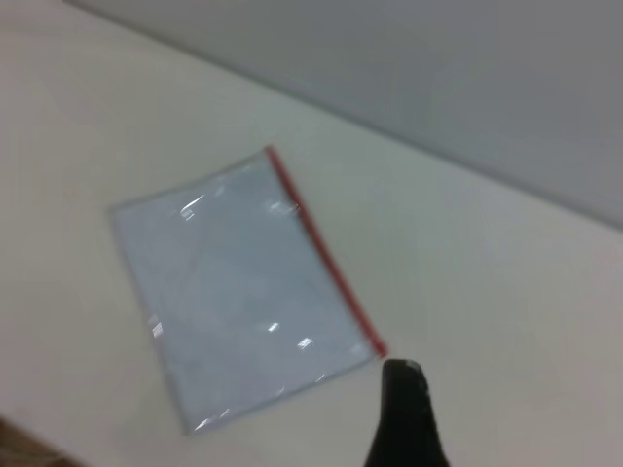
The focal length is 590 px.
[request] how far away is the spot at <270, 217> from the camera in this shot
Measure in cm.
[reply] About 76.1 cm.
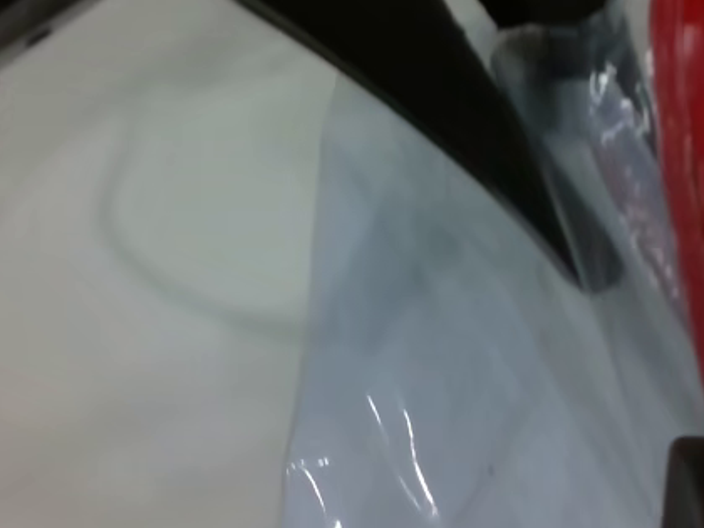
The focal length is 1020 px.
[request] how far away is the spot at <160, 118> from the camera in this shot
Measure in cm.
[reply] About 36.2 cm.
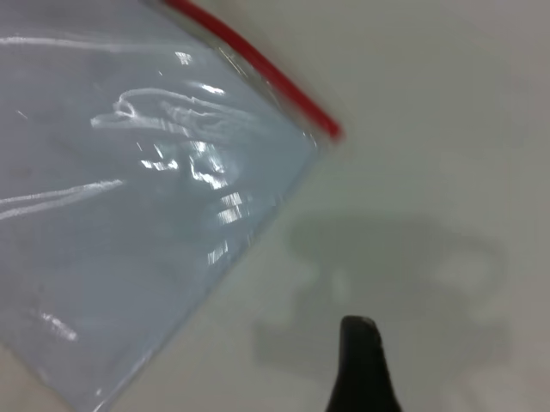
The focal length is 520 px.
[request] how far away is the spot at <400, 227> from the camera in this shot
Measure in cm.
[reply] About 32.7 cm.
